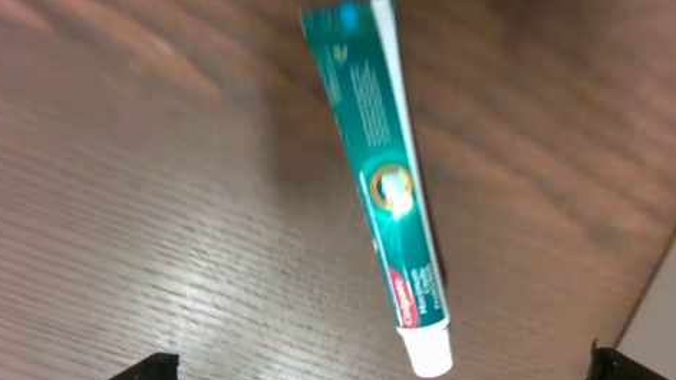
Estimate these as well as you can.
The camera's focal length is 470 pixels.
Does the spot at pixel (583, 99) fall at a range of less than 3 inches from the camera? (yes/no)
no
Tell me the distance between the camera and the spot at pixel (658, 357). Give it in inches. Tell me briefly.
7.0 inches or so.
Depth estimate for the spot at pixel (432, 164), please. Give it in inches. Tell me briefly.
Somewhere near 7.4 inches.
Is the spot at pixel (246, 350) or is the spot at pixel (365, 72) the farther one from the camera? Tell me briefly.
The spot at pixel (246, 350) sits farther back.
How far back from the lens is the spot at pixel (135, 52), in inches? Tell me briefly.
The camera is 7.0 inches from the spot at pixel (135, 52).
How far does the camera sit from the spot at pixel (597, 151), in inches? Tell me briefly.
7.5 inches.
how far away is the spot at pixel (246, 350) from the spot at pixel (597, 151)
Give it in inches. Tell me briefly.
roughly 6.7 inches
